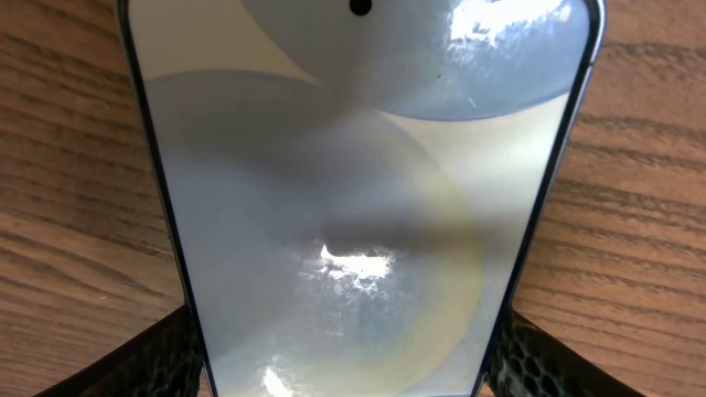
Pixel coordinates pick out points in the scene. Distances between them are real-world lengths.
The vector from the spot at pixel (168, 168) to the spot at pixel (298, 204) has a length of 1 inch.
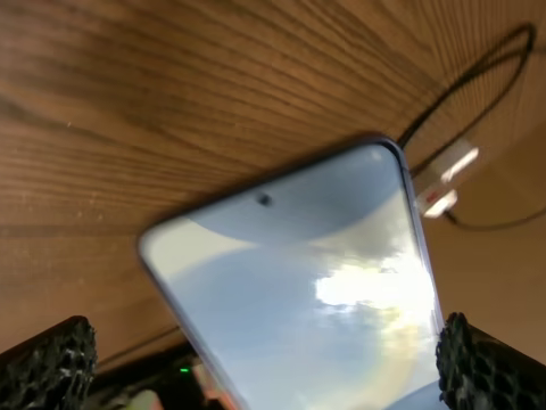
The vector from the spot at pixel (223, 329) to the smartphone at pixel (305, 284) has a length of 1 inch.
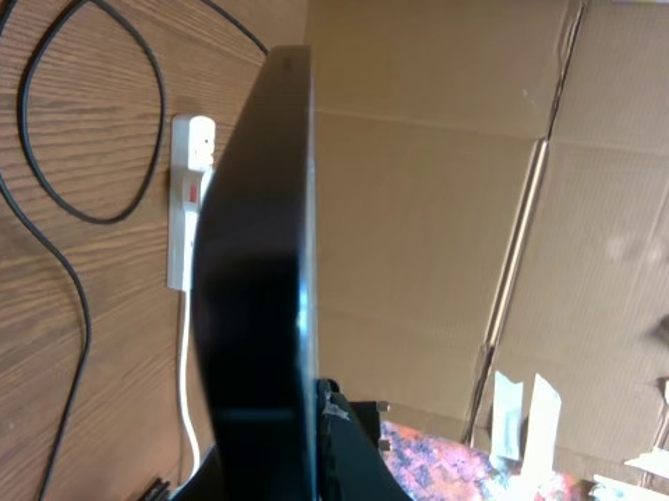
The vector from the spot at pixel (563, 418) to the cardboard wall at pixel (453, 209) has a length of 18 inches.
